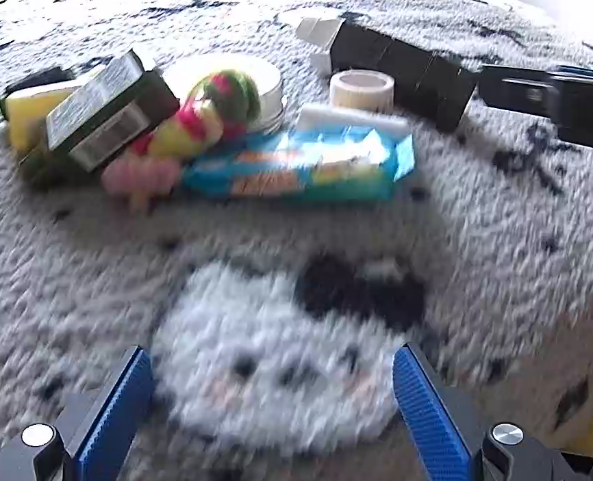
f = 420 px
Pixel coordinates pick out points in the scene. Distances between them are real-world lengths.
[request] Determine the distance from point (274,464) to point (35,380).
[reply] About 8.1 centimetres.
[request] Camera-wise, point (439,115) or point (274,464), which is closer?
[reply] Point (274,464).
[request] Report the depth value at point (415,205).
[reply] About 17.5 centimetres.
